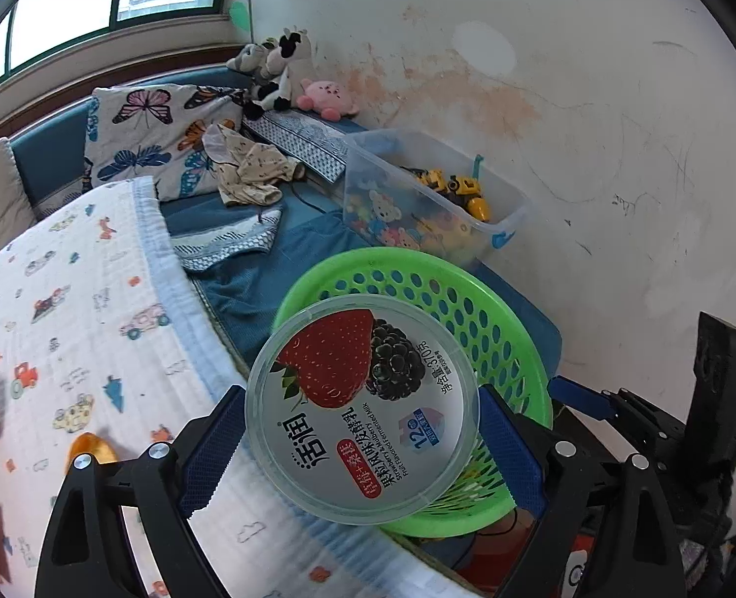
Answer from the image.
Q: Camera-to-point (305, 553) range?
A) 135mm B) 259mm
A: A
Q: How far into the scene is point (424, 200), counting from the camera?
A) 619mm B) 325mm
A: A
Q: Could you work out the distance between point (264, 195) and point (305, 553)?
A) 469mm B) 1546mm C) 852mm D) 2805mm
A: C
